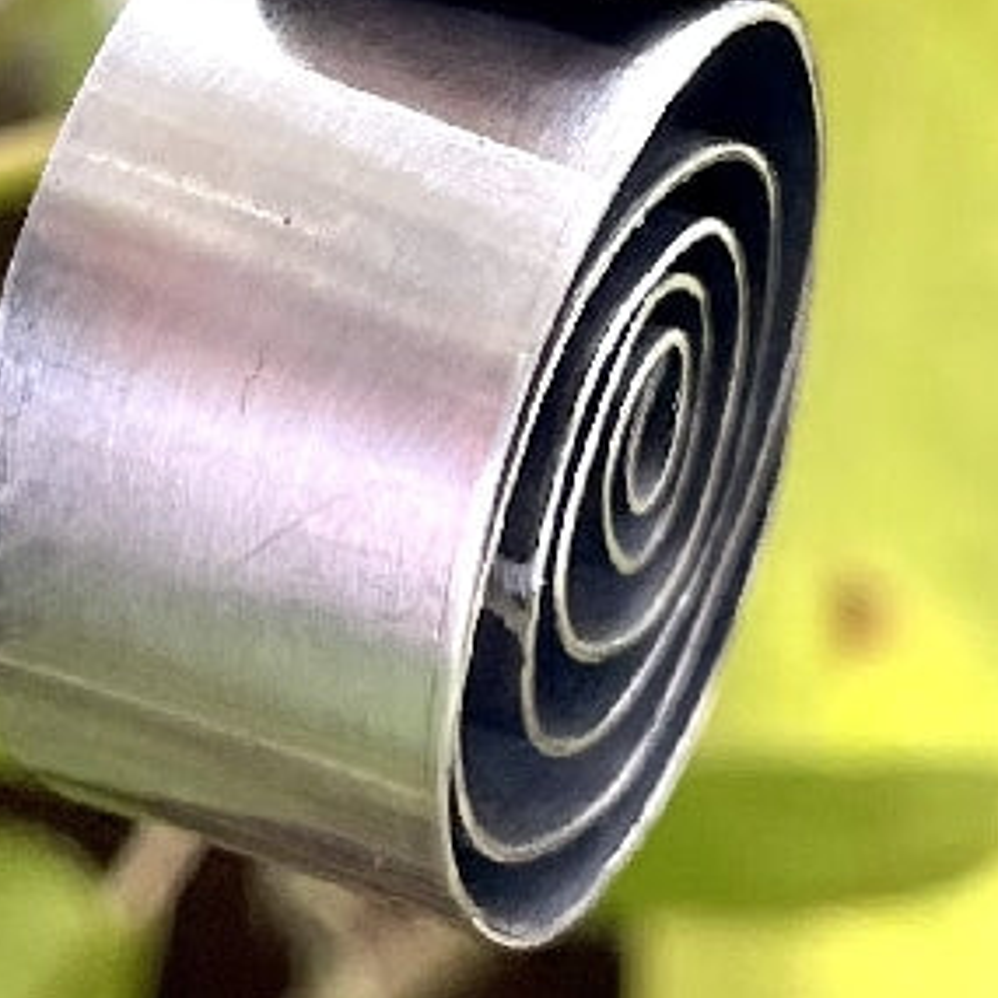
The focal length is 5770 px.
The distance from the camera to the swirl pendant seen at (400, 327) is 7.7 centimeters.
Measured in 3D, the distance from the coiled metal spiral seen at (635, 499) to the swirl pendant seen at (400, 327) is 0.8 centimeters.
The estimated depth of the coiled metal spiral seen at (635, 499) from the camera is 8.3 centimeters.
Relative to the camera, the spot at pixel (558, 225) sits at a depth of 7.7 centimeters.
